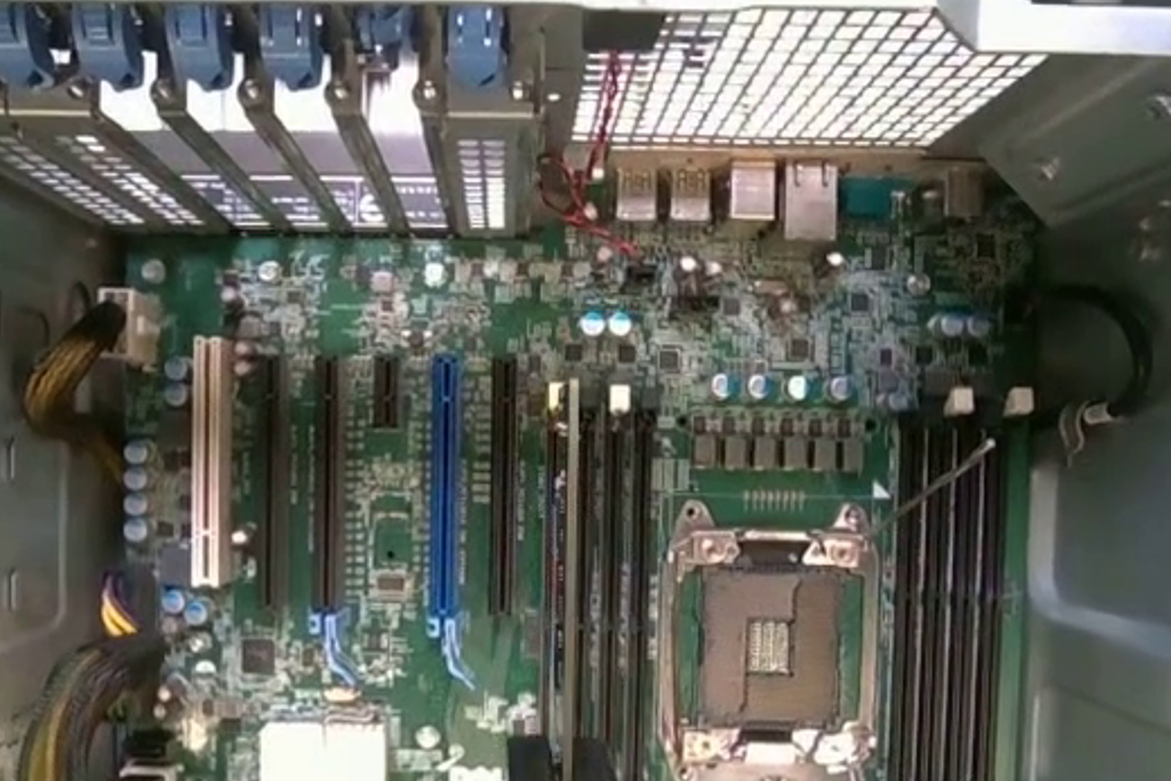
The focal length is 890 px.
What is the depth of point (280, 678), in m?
0.32
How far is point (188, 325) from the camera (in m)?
0.31
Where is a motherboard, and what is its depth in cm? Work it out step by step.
Location: (663, 487)
Edges: (124, 525), (1022, 538)
Span in pixels = √((1022 - 124)² + (538 - 525)²) = 898 px
Actual span ≈ 31.6 cm
Depth = focal length · actual span / span in pixels = 890 · 31.6 / 898 = 31.3 cm
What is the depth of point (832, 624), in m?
0.31
